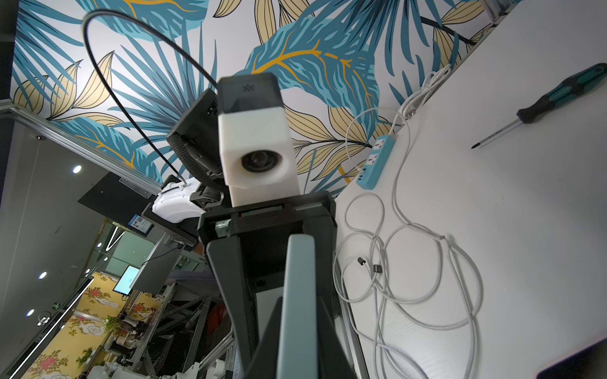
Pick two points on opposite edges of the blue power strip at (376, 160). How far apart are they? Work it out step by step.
True span ≈ 16.6 cm
Opposite edges: (363, 188), (389, 135)
Span in the image = √((389 − 363)² + (188 − 135)²) = 59 px
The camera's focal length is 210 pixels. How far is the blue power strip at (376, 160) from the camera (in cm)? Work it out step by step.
Distance from the camera = focal length × true span / span in the image = 210 × 16.6 / 59 = 59.1 cm
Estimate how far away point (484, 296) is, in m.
0.302
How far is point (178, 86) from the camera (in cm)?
61.4
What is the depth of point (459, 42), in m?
0.614
